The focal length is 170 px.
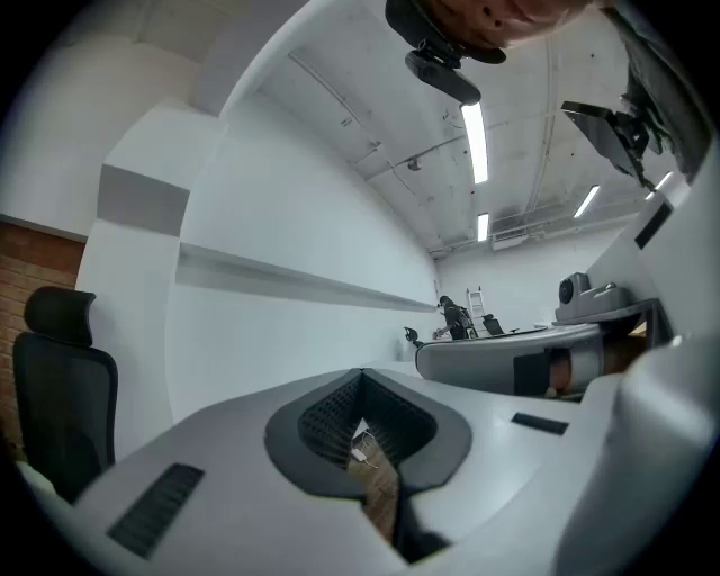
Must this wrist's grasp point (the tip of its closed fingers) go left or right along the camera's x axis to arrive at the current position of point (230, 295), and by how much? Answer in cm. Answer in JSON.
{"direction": "left", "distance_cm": 72.0}

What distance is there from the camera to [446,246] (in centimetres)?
446.3

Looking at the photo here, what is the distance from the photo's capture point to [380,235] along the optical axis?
7.178 ft

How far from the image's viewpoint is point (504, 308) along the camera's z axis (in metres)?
3.918

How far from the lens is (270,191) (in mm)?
946

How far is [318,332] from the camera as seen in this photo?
4.119 feet

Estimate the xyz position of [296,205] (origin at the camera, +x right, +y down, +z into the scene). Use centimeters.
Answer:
(-45.9, -59.2, 111.3)

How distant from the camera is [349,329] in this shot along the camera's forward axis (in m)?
1.549

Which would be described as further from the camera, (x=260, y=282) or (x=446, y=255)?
(x=446, y=255)

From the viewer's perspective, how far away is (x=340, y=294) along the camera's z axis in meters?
1.551

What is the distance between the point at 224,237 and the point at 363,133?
6.157 feet

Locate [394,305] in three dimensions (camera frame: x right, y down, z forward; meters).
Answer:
(0.496, 0.264, 2.442)

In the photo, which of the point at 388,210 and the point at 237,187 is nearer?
the point at 237,187

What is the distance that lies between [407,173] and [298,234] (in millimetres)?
2248

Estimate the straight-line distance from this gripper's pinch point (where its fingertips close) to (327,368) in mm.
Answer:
1302

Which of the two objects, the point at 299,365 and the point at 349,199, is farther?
the point at 349,199

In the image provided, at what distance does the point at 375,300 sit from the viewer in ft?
6.657

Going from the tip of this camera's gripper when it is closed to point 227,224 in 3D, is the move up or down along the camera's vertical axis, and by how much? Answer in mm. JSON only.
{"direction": "up", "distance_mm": 373}

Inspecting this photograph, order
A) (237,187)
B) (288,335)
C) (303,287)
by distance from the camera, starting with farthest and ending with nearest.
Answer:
(303,287) → (288,335) → (237,187)

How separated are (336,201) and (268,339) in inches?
52.28

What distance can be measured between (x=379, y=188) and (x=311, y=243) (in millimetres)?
1920

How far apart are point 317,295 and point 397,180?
217.6cm

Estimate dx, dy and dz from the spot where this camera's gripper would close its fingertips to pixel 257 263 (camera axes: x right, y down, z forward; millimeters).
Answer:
(-578, -184, 742)

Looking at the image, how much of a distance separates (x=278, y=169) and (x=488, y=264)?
219.57 inches

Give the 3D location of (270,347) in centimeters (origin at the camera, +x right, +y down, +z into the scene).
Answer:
(-54.1, 36.1, 92.7)

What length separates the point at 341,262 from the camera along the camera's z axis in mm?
1398

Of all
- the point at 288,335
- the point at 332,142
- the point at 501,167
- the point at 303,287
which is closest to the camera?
the point at 288,335
